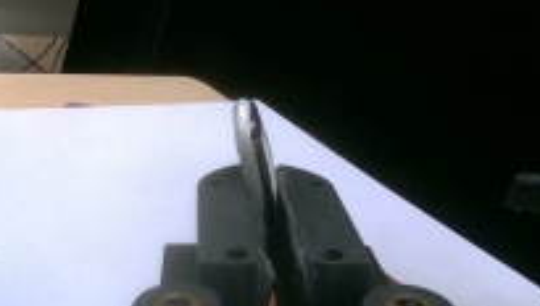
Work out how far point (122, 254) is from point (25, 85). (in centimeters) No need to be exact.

26

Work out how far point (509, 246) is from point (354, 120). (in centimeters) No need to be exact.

43

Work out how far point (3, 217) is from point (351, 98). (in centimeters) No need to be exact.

113

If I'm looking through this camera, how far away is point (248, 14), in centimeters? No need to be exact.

152

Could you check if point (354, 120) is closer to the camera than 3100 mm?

Yes

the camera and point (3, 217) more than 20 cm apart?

Yes

